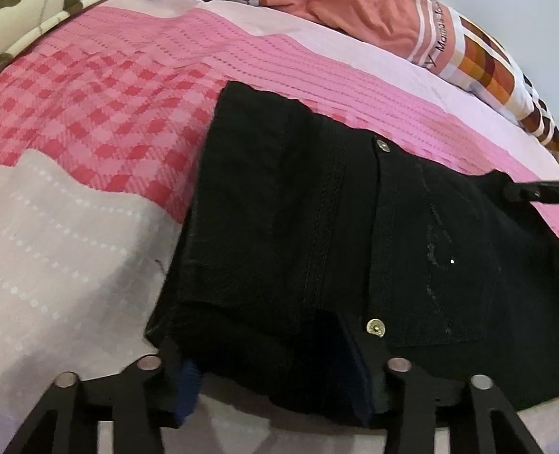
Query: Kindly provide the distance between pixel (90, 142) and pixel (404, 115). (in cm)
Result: 30cm
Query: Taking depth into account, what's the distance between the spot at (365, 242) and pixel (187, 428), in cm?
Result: 12cm
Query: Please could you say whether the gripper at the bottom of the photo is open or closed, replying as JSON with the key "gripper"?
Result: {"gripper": "open"}
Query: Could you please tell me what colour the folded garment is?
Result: The folded garment is black.
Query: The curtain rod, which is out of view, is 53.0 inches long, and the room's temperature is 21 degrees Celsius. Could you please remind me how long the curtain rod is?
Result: 53.0 inches
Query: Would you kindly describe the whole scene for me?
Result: A dark folded garment with metal buttons lies on a patterned fabric surface with pink, red and pale areas. Black gripper parts with bolts are visible along the bottom edge, and a striped, patterned piece of fabric with lettering is at the top right. Another dark gripper-like part reaches in from the right edge.
